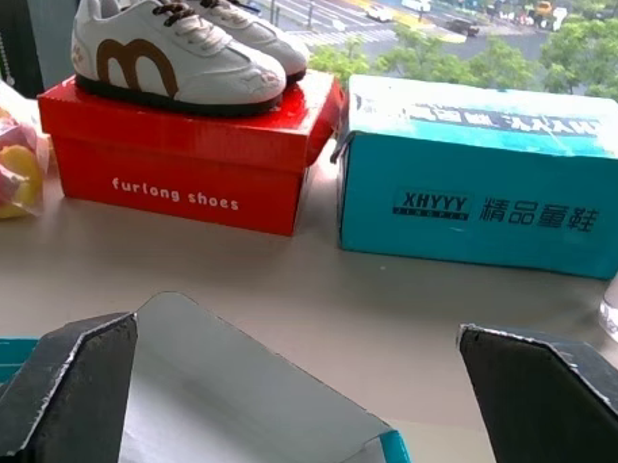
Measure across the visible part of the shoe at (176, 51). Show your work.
True span ~ 16.8 cm
Opposite edges: (73, 31), (283, 72)
Apparent span = sqrt((283 - 73)**2 + (72 - 31)**2) = 214 px
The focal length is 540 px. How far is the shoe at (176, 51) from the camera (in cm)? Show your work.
Depth = focal length * true span / apparent span = 540 * 16.8 / 214 = 42.4 cm
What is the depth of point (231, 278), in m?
0.396
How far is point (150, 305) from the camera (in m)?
0.263
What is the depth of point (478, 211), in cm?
40.5
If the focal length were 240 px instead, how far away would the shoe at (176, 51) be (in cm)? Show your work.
Depth = focal length * true span / apparent span = 240 * 16.8 / 214 = 18.8 cm
